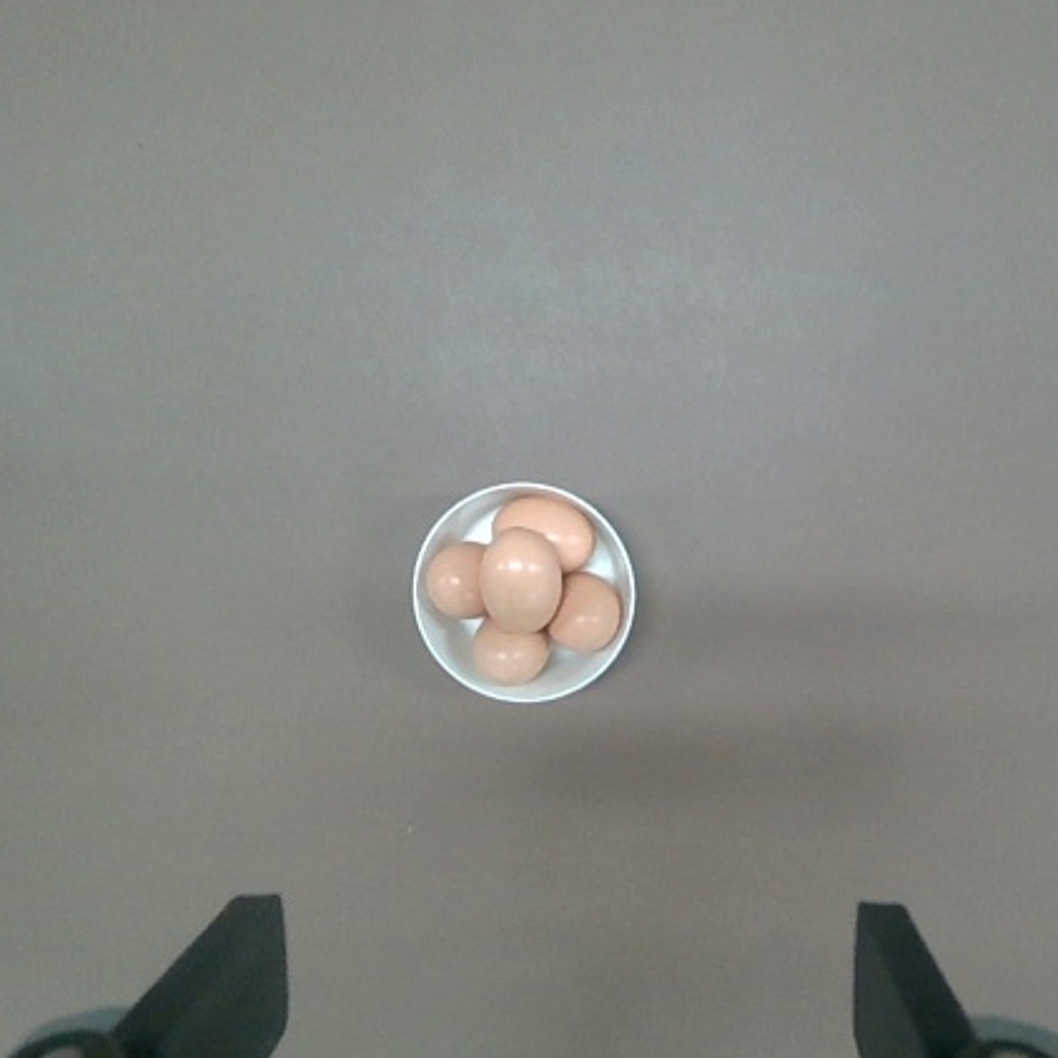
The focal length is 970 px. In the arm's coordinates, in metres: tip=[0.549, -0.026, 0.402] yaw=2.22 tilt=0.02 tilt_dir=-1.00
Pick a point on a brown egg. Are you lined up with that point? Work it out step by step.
Brown egg: at (582, 625)
Where the gripper would land: (628, 605)
Error right in the picture ≈ -0.024 m
Error up in the picture ≈ -0.008 m
Picture right, in the arm's axes = (cos(yaw), sin(yaw)) = (cos(2.22), sin(2.22)) = (-0.605, 0.797)
Picture up, in the arm's axes = (-sin(yaw), cos(yaw)) = (-0.797, -0.605)
Move = error right × picture right + error up × picture up = -0.024 × (-0.605, 0.797) + (-0.008) × (-0.797, -0.605) = (0.021, -0.014) m
Target = tip + move = (0.549, -0.026) + (0.021, -0.014) = (0.570, -0.040) m
Length of the move = √(0.021² + (-0.014)²) = 0.025 m
Lined up (within 0.02 m)? 0.025 ≥ 0.02, so no
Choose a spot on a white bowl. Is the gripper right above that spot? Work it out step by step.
White bowl: at (450, 638)
Where the gripper would land: (628, 605)
Error right in the picture ≈ -0.099 m
Error up in the picture ≈ -0.018 m
Picture right, in the arm's axes = (cos(yaw), sin(yaw)) = (cos(2.22), sin(2.22)) = (-0.605, 0.797)
Picture up, in the arm's axes = (-sin(yaw), cos(yaw)) = (-0.797, -0.605)
Move = error right × picture right + error up × picture up = -0.099 × (-0.605, 0.797) + (-0.018) × (-0.797, -0.605) = (0.074, -0.068) m
Target = tip + move = (0.549, -0.026) + (0.074, -0.068) = (0.623, -0.094) m
Length of the move = √(0.074² + (-0.068)²) = 0.100 m
Lined up (within 0.02 m)? 0.100 ≥ 0.02, so no
